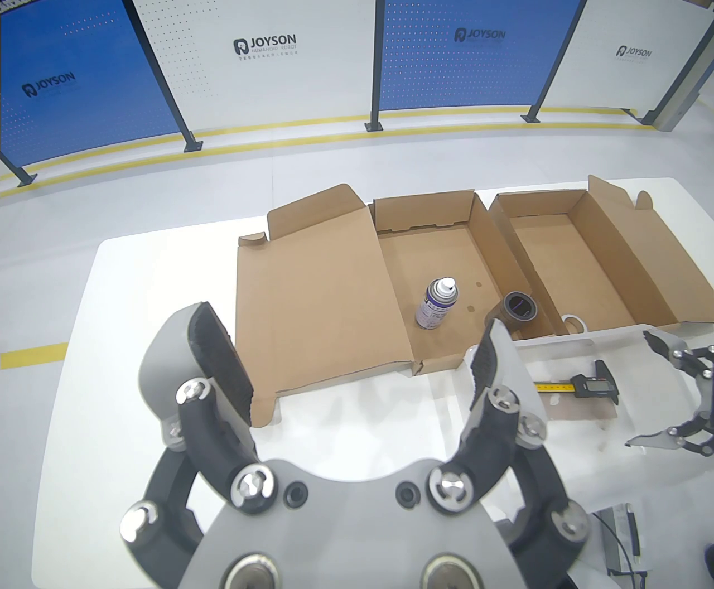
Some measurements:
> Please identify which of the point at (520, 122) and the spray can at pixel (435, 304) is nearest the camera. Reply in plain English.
Checking the point at (520, 122) against the spray can at pixel (435, 304), the one with less depth is the spray can at pixel (435, 304).
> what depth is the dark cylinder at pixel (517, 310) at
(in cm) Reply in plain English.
The range from the camera to the dark cylinder at pixel (517, 310) is 41.1 cm.
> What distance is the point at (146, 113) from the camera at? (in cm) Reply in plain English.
The point at (146, 113) has a depth from the camera of 183.4 cm.
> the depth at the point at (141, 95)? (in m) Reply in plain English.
The camera sees the point at (141, 95) at a depth of 1.725 m.
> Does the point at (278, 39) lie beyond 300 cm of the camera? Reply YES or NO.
NO
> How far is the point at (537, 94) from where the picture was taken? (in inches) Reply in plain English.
Looking through the camera, the point at (537, 94) is about 83.5 in away.
